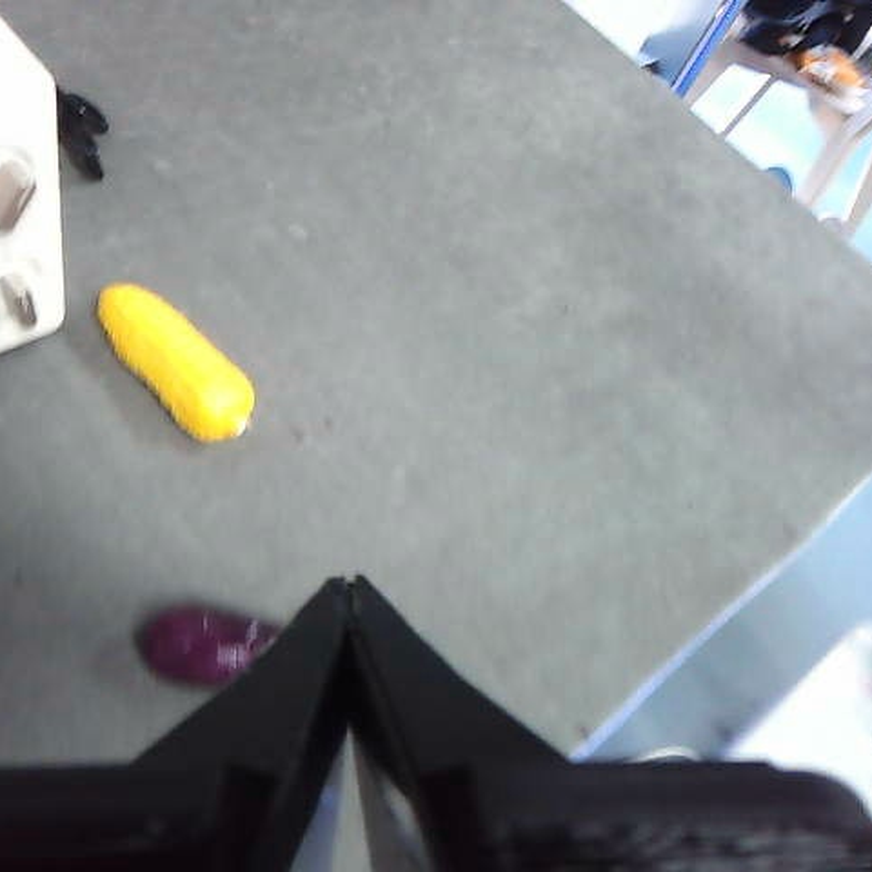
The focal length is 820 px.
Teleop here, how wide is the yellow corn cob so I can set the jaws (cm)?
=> 4.6 centimeters
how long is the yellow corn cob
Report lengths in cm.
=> 13.2 centimeters
